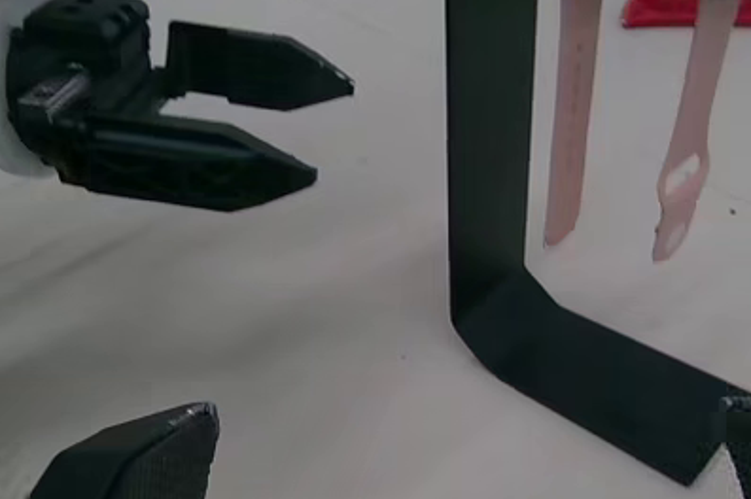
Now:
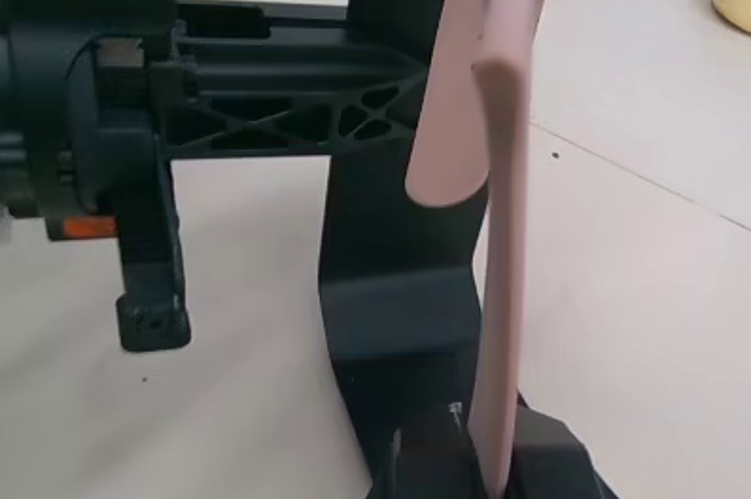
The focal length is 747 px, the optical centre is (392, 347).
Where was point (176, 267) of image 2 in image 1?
moved
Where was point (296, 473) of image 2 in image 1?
[479, 430]
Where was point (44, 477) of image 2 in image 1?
[324, 417]
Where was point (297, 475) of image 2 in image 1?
[480, 431]
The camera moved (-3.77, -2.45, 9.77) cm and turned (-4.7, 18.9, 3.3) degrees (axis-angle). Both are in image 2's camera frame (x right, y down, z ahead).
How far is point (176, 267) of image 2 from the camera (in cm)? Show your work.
Same point in image 1: it moved, so can't triangulate
Depth ≈ 13.6 cm
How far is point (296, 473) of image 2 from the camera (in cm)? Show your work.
Same point in image 1: (479, 430)
Lens distortion: small
With the camera's turn undone = (479, 430) rotated by (4.7, -18.9, -3.3) degrees = (233, 371)
Shift in y = 371 - 473 = -102 px
Pixels from centre = 371 - 347 = 24 px
Depth = (focal length * move down - pixels from centre * move ahead) / shift = (747 * (-2.45) - 24 * 9.77) / (-102) = (-1830.15 - 234.48) / (-102) = -2064.63 / (-102) = 20.2 cm
